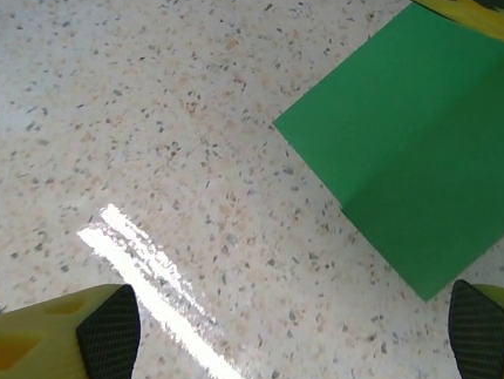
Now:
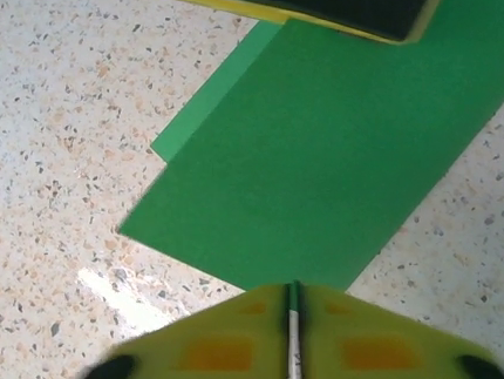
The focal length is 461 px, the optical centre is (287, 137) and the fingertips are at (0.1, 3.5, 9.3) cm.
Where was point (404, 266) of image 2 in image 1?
out of view
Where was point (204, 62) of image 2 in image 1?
[333, 51]
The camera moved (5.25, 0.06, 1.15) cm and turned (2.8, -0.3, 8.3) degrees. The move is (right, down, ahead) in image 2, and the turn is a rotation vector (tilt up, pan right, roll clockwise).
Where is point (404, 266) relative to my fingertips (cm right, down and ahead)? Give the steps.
In image 1: out of view, so can't triangulate
Depth by eye ≈ 16.8 cm
Right of the camera = (x - centre x) * depth / focal length = (404 - 287) * 16.8 / 461 = 4.3 cm
Down from the camera = (y - centre y) * depth / focal length = (266 - 137) * 16.8 / 461 = 4.7 cm
From the fingertips = (right, down, depth) - fingertips = (4.3, 4.7, 16.8) - (0.1, 3.5, 9.3) = (4.2, 1.2, 7.5) cm
Is that point where the fingertips would close? no
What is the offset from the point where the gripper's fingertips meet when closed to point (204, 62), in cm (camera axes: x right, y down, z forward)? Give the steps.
In image 1: (333, 51)
Lens distortion: small
Without the rotation = (333, 51) rotated by (-2.8, 0.3, -8.3) degrees = (324, 68)
Shift in x = 324 - 204 = 120 px
Pixels from centre = 324 - 287 = 37 px
Depth = (focal length * move right - pixels from centre * move ahead) / shift = (461 * 5.25 - 37 * 1.15) / 120 = (2420.25 - 42.55) / 120 = 2377.7 / 120 = 19.8 cm
Right of the camera = (x - centre x) * depth / focal length = (204 - 287) * 19.8 / 461 = -3.6 cm
Down from the camera = (y - centre y) * depth / focal length = (62 - 137) * 19.8 / 461 = -3.2 cm
From the fingertips = (right, down, depth) - fingertips = (-3.6, -3.2, 19.8) - (0.1, 3.5, 9.3) = (-3.7, -6.7, 10.5) cm
Is that point where the fingertips would close? no
